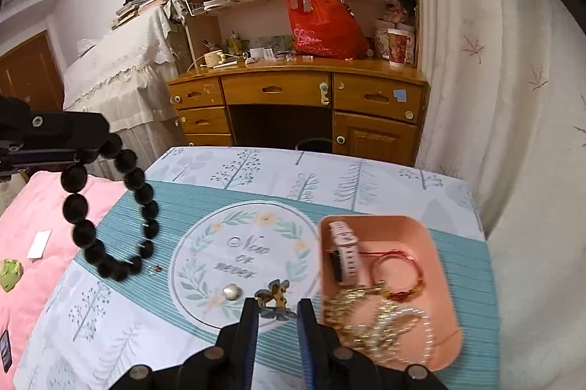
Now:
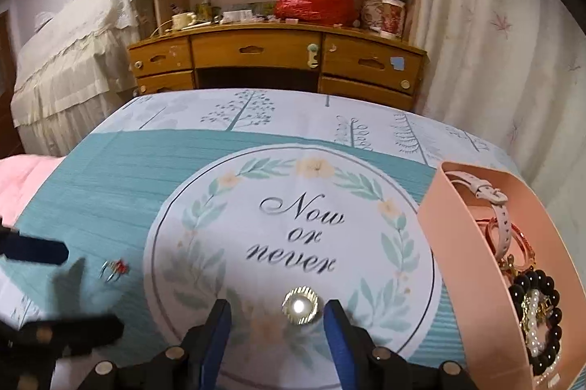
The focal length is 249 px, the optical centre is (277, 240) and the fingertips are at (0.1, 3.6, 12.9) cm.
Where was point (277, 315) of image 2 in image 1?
[220, 295]
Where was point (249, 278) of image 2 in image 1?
[213, 277]
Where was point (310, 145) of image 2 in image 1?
[269, 201]
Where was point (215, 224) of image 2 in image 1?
[205, 251]
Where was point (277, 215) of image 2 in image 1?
[235, 247]
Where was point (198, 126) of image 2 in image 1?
[208, 184]
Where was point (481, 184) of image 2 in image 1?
[341, 232]
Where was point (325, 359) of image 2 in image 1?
[235, 317]
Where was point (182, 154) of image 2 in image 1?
[195, 205]
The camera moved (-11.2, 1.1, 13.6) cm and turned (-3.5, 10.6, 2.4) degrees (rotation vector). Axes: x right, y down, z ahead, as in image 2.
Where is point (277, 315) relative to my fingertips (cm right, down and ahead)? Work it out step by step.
Same point in image 1: (220, 295)
Lens distortion: small
With the camera's turn undone = (220, 295) rotated by (3.5, -10.6, -2.4) degrees = (172, 286)
Shift in x = 172 - 277 = -105 px
Pixels from centre = 172 - 277 = -105 px
Depth = (focal length * move right - pixels from centre * move ahead) / shift = (249 * (-11.2) - (-105) * 13.6) / (-105) = (-2788.8 - (-1428)) / (-105) = -1360.8 / (-105) = 13.0 cm
Right of the camera = (x - centre x) * depth / focal length = (277 - 277) * 13.0 / 249 = 0.0 cm
Down from the camera = (y - centre y) * depth / focal length = (315 - 240) * 13.0 / 249 = 3.9 cm
From the fingertips = (right, down, depth) - fingertips = (0.0, 3.9, 13.0) - (0.1, 3.6, 12.9) = (-0.1, 0.3, 0.1) cm
Between the fingers? yes
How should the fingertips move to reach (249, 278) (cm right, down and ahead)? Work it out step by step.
Same point in image 1: (213, 277)
Lens distortion: small
With the camera's turn undone = (213, 277) rotated by (3.5, -10.6, -2.4) degrees = (163, 267)
Shift in x = 163 - 249 = -86 px
Pixels from centre = 163 - 277 = -114 px
Depth = (focal length * move right - pixels from centre * move ahead) / shift = (249 * (-11.2) - (-114) * 13.6) / (-86) = (-2788.8 - (-1550.4)) / (-86) = -1238.4 / (-86) = 14.4 cm
Right of the camera = (x - centre x) * depth / focal length = (249 - 277) * 14.4 / 249 = -1.6 cm
Down from the camera = (y - centre y) * depth / focal length = (278 - 240) * 14.4 / 249 = 2.2 cm
From the fingertips = (right, down, depth) - fingertips = (-1.6, 2.2, 14.4) - (0.1, 3.6, 12.9) = (-1.7, -1.4, 1.5) cm
Between the fingers? no
